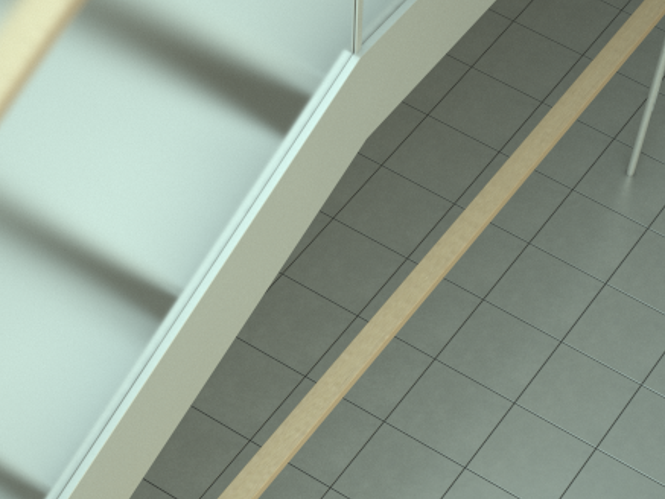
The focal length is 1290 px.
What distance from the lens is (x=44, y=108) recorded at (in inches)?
86.6

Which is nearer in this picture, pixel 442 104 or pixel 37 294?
pixel 37 294

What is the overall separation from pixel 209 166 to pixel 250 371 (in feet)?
6.34

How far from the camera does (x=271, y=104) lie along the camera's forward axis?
9.26ft

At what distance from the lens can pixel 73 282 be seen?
96.2 inches

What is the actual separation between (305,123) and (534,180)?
2.35 m

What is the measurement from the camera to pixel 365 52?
306 centimetres

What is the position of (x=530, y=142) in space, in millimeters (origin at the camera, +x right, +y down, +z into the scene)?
(577, -294, 4058)

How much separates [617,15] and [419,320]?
1.80 metres

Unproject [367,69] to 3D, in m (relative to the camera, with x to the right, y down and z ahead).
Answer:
(0.08, -0.37, 3.10)

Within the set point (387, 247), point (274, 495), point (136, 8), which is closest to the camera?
point (136, 8)

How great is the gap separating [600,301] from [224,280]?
2.23 meters

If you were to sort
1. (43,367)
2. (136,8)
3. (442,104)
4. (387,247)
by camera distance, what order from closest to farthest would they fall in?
(136,8) < (43,367) < (387,247) < (442,104)

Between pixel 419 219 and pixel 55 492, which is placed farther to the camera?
pixel 419 219

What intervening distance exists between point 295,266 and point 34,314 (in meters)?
2.53

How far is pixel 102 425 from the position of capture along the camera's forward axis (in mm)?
2733

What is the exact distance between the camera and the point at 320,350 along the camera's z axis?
462 centimetres

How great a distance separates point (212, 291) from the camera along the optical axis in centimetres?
288

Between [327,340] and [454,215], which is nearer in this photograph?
[327,340]

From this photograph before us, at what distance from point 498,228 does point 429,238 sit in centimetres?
26

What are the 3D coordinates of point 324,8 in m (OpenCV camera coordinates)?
(-0.01, -0.45, 2.86)

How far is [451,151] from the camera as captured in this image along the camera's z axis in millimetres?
5281

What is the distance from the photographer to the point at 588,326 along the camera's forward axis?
15.5 feet
